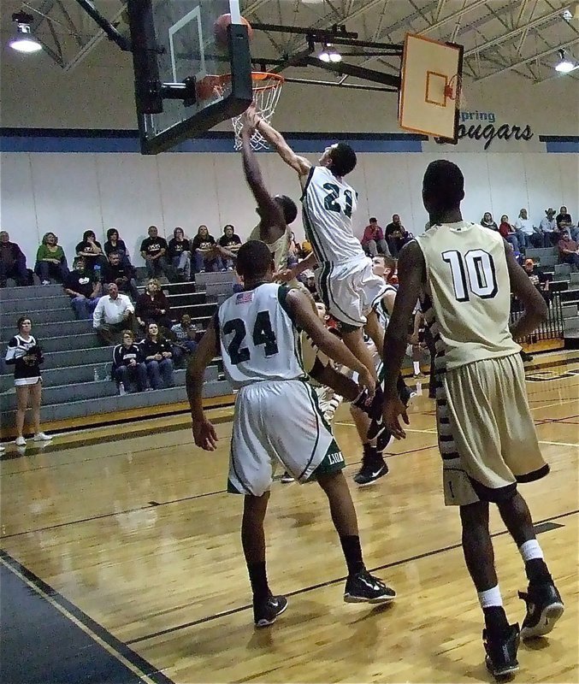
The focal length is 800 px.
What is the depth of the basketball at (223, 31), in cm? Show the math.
Edge pixels: (213, 30), (252, 30)
Physical size ≈ 22.8 cm
Apparent size = 252 − 213 = 39 px
Depth = focal length × physical size / apparent size = 800 × 22.8 / 39 = 467.7 cm
